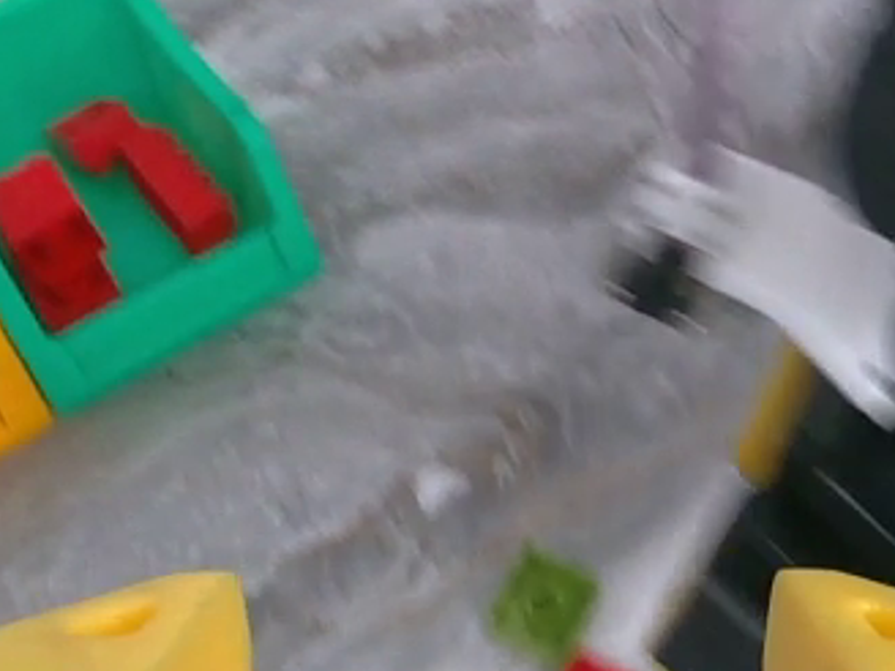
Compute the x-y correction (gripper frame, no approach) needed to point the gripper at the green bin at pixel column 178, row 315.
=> Left 13.0 cm, down 14.4 cm
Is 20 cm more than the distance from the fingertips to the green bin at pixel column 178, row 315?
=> No
